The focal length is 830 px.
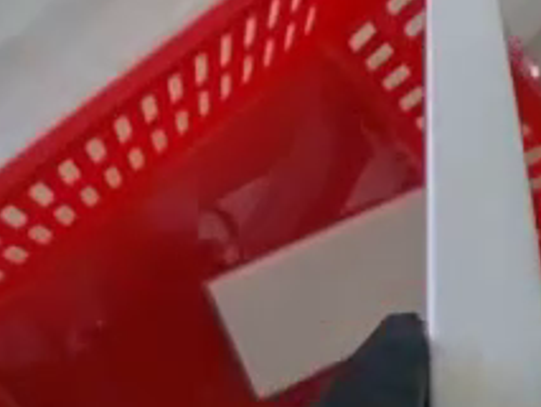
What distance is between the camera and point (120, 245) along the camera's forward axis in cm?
21.6

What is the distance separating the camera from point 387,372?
0.281 feet

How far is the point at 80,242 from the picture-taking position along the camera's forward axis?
0.702ft

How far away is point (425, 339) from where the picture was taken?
0.094m

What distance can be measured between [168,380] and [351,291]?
0.187 ft

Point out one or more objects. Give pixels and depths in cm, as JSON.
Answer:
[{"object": "tan wooden bar", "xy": [463, 209], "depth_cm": 10.9}]

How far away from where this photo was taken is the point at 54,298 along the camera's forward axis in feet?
0.699

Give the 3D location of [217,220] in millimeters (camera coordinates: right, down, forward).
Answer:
(-13, 4, 220)

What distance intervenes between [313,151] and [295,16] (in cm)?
4.0

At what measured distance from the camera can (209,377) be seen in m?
0.217

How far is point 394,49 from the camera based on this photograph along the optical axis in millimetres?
207

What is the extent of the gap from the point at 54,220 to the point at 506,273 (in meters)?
0.135

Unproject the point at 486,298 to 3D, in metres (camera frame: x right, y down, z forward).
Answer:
(0.026, 0.011, 0.096)

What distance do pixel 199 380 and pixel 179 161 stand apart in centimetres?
5.7

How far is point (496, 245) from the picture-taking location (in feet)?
0.339
